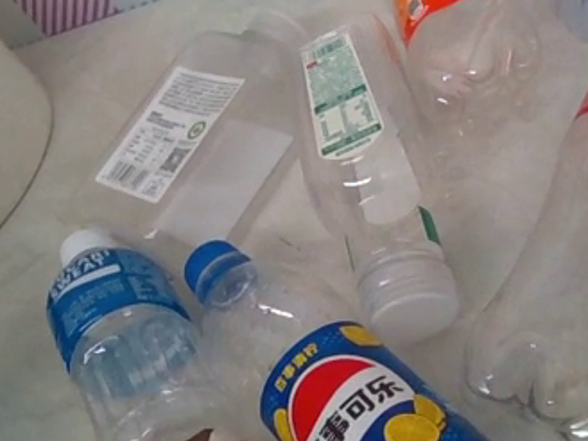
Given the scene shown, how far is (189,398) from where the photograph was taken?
0.308 metres

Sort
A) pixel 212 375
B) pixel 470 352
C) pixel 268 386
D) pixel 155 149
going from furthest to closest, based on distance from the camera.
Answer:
pixel 155 149
pixel 212 375
pixel 268 386
pixel 470 352

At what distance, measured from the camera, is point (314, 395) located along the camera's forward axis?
0.823 feet

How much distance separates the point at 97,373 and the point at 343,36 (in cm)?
19.7

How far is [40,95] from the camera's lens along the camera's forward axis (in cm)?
56.0

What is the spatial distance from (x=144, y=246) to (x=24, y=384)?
0.420 feet

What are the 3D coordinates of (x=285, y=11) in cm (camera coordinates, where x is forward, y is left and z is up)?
(49.7, 0.5, 14.3)

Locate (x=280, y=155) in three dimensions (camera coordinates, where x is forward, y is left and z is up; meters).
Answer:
(0.417, 0.007, 0.038)

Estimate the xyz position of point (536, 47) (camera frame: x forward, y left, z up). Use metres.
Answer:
(0.324, -0.112, 0.079)

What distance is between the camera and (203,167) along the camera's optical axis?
1.236 feet

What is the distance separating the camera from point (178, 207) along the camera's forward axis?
1.204ft

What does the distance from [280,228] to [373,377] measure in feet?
0.499

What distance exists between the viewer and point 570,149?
0.266 meters

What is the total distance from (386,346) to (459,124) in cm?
11.5

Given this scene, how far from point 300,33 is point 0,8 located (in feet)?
1.211

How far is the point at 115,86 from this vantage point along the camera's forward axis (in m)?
0.548

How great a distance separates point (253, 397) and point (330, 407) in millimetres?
91

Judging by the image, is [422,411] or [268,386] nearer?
[422,411]

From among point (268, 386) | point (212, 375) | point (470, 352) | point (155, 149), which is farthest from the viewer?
point (155, 149)

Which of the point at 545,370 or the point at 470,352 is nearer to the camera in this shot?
the point at 545,370

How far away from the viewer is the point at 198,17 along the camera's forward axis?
547mm

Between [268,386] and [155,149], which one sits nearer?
[268,386]

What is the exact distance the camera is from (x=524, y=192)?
327 mm
